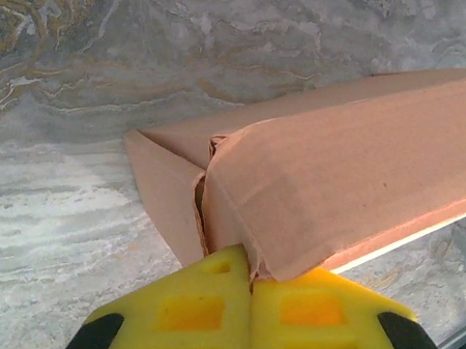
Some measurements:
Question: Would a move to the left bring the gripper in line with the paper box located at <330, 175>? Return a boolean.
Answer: false

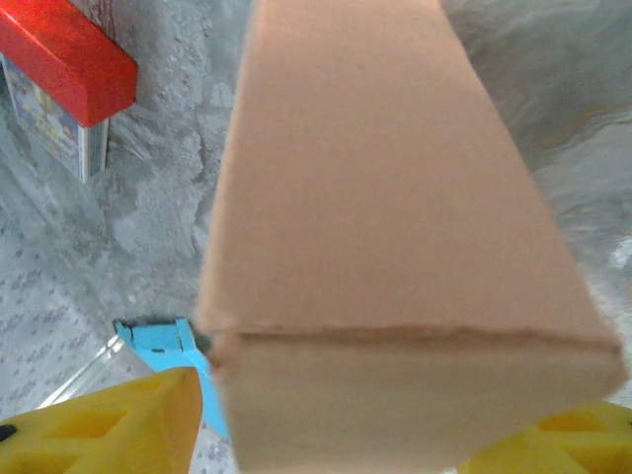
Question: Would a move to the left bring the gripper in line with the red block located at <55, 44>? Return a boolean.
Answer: true

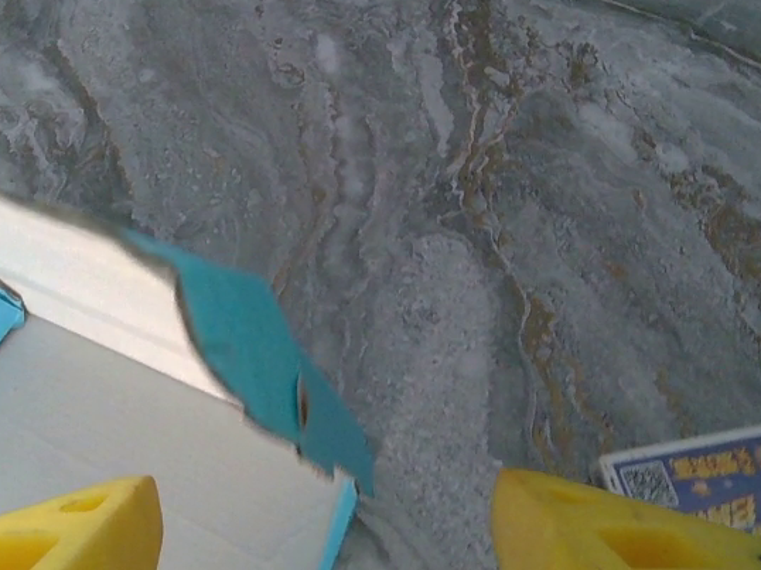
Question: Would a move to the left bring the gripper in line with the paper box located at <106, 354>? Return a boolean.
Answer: true

